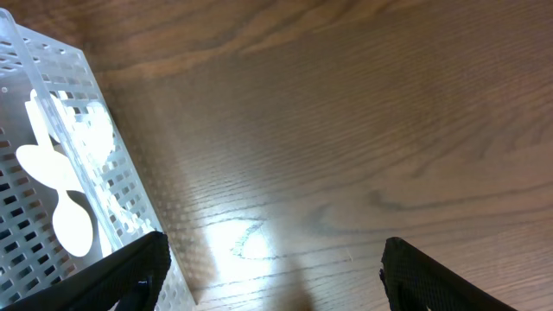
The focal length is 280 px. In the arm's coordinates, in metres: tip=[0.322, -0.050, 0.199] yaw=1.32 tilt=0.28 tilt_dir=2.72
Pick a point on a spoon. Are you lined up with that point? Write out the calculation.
Spoon: pixel (72, 224)
Going straight down, the gripper lands at: (265, 156)
Error right in the picture ≈ -0.209 m
Error up in the picture ≈ -0.072 m
Picture right, in the arm's axes = (cos(yaw), sin(yaw)) = (cos(1.32), sin(1.32)) = (0.248, 0.969)
Picture up, in the arm's axes = (-sin(yaw), cos(yaw)) = (-0.969, 0.248)
Move = error right × picture right + error up × picture up = -0.209 × (0.248, 0.969) + (-0.072) × (-0.969, 0.248) = (0.018, -0.220) m
Goal = tip + move = (0.322, -0.050) + (0.018, -0.220) = (0.340, -0.270) m
Distance to move = √(0.018² + (-0.220)²) = 0.221 m
Lined up (within 0.02 m)? 0.221 ≥ 0.02, so no
